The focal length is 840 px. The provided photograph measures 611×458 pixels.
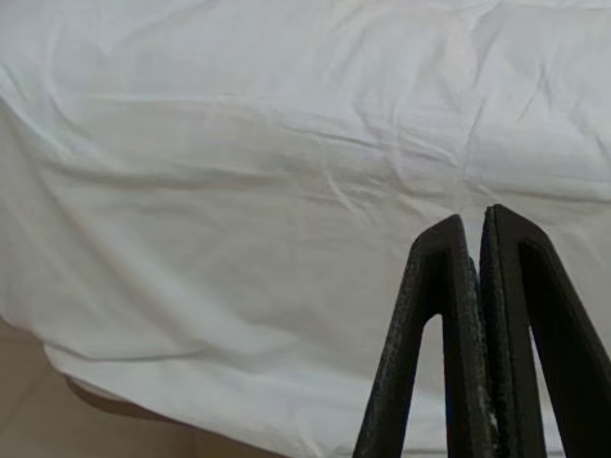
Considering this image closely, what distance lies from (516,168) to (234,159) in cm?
17.8

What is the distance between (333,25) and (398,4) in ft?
0.186

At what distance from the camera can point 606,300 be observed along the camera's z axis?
0.513 meters

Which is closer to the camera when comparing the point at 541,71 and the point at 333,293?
the point at 541,71

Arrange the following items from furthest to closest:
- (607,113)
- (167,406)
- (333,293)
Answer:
(167,406), (333,293), (607,113)

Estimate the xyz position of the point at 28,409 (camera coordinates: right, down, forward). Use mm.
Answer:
(-334, 222, 1053)

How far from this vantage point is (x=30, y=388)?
42.61 inches

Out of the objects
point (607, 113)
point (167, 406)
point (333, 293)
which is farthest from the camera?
point (167, 406)

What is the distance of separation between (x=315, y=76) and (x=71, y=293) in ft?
0.822

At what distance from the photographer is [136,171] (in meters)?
0.569

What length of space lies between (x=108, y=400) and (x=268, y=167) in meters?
0.239

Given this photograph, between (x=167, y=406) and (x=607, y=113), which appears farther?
(x=167, y=406)

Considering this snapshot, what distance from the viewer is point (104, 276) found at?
62.0cm

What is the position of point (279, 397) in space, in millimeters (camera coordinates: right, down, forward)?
(-18, 123, 615)

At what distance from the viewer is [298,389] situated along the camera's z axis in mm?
614

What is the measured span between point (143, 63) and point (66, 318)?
0.208 m

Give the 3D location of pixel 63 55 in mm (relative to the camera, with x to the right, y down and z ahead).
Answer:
(-158, -114, 583)

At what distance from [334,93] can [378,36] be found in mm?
59

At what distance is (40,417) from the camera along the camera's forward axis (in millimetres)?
1040

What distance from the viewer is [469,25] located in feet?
1.871

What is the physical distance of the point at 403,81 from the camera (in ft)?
1.732

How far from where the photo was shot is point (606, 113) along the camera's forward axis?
49.2 cm
